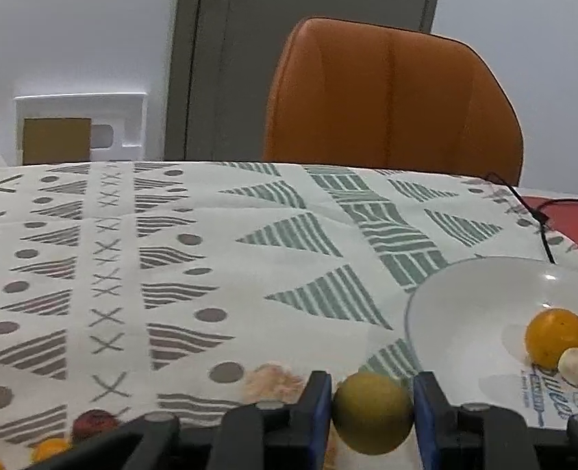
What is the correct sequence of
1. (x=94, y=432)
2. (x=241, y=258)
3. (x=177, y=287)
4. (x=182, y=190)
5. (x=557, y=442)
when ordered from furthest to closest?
1. (x=182, y=190)
2. (x=241, y=258)
3. (x=177, y=287)
4. (x=94, y=432)
5. (x=557, y=442)

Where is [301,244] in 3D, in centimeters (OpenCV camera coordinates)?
(1.0, 0.7, 38.9)

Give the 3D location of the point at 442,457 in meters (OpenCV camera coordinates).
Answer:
(0.030, 0.045, 0.092)

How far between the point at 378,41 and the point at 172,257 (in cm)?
62.5

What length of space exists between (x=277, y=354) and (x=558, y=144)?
1.113m

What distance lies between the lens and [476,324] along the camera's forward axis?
29.8 centimetres

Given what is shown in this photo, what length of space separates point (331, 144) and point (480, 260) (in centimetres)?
47.2

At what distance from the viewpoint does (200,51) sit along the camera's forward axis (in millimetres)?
1590

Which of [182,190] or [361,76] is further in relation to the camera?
[361,76]

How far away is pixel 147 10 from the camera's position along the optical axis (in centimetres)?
149.3

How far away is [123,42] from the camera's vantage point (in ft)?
4.995

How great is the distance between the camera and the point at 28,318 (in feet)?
0.885

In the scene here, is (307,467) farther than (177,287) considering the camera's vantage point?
No

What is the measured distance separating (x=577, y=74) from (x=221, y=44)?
1092 mm

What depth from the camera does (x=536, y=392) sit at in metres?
0.257

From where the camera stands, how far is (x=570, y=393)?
10.12 inches

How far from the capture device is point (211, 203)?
435mm
